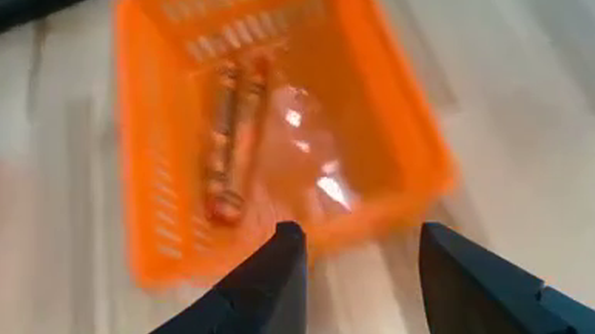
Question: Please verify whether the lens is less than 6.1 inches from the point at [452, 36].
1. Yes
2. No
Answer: 2

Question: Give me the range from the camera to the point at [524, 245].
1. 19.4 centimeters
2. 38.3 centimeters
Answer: 1

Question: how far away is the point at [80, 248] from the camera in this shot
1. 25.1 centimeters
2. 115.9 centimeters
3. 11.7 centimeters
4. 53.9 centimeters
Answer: 1

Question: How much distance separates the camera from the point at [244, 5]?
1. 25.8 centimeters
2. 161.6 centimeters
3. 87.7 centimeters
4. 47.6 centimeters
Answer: 1

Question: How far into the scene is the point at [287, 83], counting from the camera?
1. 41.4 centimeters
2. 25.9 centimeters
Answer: 2

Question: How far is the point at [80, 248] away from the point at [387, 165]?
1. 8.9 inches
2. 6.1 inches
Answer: 2

